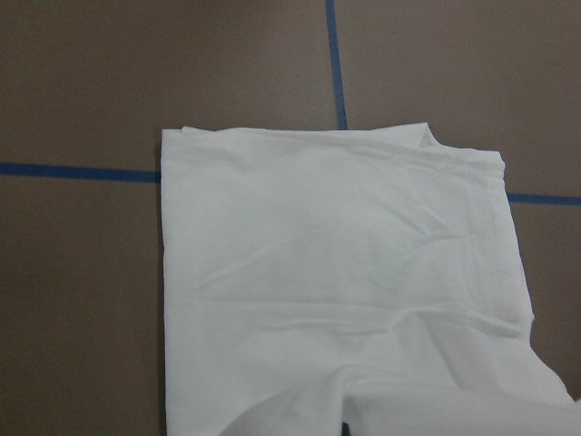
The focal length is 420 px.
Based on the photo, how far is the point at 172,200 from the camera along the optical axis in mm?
345

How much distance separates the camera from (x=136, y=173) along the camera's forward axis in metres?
0.35

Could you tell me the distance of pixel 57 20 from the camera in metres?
0.38

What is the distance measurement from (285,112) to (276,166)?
0.06 m

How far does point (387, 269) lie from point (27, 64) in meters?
0.36

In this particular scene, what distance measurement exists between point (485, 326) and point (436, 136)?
191mm

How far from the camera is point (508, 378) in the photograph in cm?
36.5

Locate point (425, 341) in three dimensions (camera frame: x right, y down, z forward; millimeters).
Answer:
(115, 103, 361)

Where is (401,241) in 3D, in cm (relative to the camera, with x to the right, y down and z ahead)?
(10.1, 1.9, 38.5)

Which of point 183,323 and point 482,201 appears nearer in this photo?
point 183,323

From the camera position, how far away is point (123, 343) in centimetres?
30.7

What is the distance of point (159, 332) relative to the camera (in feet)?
1.03

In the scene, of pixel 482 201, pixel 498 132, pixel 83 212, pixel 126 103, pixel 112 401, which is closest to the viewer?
pixel 112 401

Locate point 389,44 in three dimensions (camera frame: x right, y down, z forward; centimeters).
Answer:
(10.7, -19.0, 45.7)

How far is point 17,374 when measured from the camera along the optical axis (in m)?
0.29

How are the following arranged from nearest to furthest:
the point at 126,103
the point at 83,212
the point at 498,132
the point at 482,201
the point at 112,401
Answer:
the point at 112,401 → the point at 83,212 → the point at 126,103 → the point at 482,201 → the point at 498,132

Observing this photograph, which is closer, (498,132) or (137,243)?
(137,243)

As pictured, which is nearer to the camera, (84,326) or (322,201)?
(84,326)

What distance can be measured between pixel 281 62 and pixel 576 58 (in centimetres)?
37.8

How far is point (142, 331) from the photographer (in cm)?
31.2

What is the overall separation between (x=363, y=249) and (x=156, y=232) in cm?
17.6

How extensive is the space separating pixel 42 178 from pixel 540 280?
45.4 cm

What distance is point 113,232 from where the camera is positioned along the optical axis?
33.0 cm
